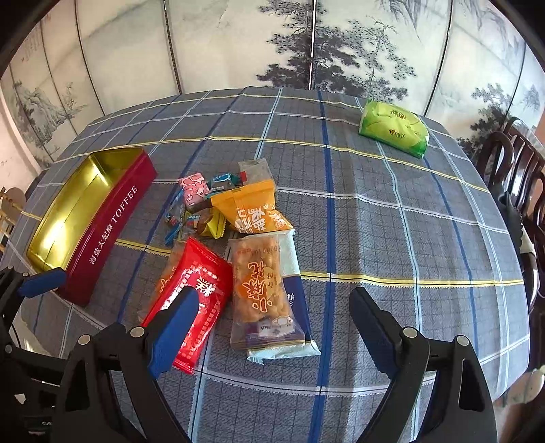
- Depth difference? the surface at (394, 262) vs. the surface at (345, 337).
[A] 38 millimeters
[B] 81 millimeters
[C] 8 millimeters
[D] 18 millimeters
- [A]
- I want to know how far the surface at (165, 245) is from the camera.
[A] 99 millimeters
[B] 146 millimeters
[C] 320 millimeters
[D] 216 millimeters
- [D]
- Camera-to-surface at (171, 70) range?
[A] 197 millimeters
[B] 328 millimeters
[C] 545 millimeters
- [C]
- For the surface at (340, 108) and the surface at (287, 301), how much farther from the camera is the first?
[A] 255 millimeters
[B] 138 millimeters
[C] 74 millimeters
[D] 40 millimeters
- [A]
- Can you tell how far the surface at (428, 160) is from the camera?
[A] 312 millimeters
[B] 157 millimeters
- [A]
